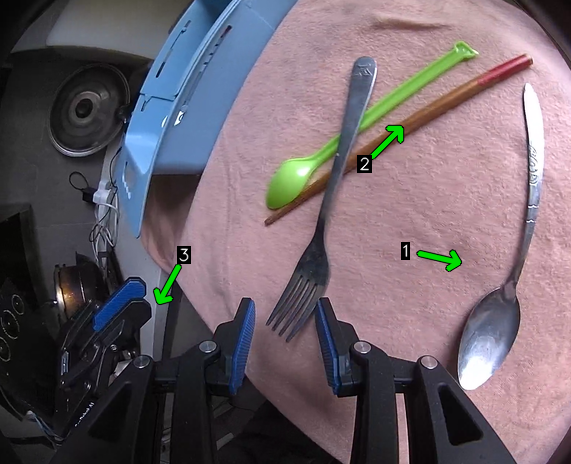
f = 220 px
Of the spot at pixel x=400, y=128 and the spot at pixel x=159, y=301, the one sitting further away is the spot at pixel x=159, y=301.
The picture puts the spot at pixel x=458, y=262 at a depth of 83 millimeters.
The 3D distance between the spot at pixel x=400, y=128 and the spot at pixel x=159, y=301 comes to 433 millimeters.
